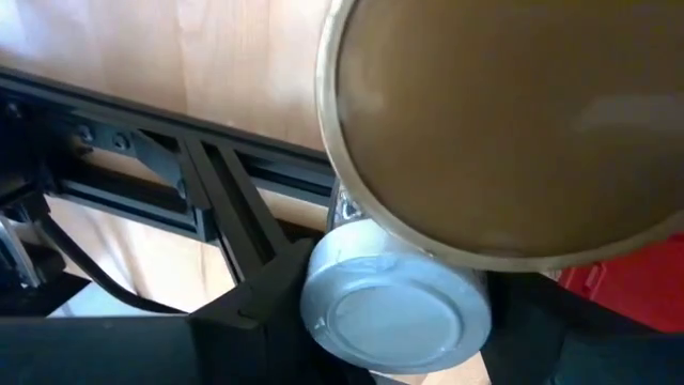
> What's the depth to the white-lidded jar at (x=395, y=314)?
Looks like 7.7 cm.
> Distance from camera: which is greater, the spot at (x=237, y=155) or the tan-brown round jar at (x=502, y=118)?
the spot at (x=237, y=155)
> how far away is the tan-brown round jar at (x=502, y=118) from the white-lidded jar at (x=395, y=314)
Around 4.7 cm, point to point.
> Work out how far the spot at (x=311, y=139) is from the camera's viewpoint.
The spot at (x=311, y=139) sits about 18.8 cm away.
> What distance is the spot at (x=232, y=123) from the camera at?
About 19.3 cm.
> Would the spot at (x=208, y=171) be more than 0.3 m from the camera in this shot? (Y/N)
N
